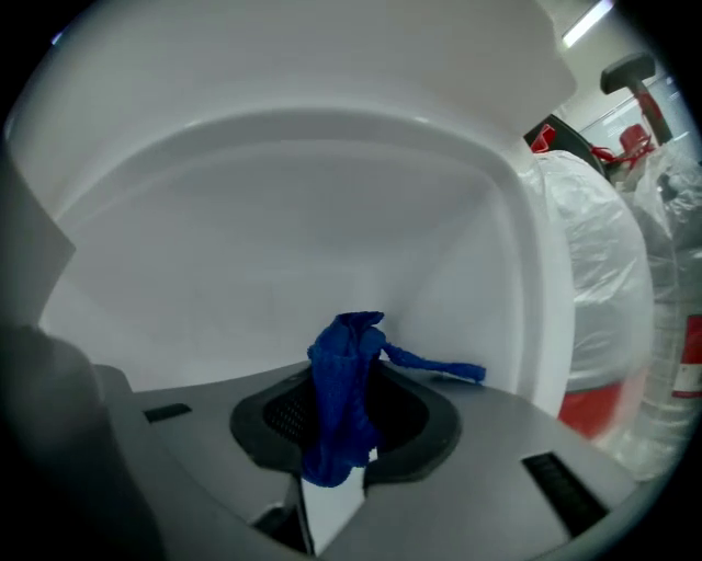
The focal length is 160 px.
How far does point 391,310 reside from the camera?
7.50 inches

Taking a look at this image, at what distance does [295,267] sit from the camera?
0.174m

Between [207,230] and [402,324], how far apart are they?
24.3cm

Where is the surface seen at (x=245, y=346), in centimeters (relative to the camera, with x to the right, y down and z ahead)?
(-12.4, 8.0, 16.5)

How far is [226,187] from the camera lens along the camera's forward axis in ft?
0.464

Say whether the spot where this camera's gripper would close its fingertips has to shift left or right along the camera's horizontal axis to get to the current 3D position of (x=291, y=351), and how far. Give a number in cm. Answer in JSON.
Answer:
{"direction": "left", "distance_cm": 6.3}

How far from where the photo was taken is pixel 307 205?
0.167 m

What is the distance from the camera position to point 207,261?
147 mm

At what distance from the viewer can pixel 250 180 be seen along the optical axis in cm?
14.7

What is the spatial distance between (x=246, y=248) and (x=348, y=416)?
17.6 centimetres

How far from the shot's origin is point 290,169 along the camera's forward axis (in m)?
0.154

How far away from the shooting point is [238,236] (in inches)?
6.07

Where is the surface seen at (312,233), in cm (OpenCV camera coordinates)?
(-4.4, -4.8, 17.3)

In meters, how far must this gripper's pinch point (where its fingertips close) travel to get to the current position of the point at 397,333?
0.100

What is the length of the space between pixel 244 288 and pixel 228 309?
0.103 ft

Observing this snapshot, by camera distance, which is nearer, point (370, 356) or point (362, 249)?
point (370, 356)

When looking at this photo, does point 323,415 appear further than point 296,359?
No

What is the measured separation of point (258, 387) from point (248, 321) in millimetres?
129

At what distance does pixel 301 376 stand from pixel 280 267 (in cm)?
12.3

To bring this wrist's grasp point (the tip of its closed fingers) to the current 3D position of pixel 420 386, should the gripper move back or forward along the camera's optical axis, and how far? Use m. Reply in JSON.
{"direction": "back", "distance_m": 0.040}

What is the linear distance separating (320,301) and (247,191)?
14.6cm

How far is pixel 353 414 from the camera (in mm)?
79

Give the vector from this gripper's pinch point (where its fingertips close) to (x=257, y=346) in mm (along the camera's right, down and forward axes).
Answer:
(-102, 26, 61)

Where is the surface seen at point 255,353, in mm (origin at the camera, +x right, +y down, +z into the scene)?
(-113, 88, 167)

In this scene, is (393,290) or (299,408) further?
(393,290)
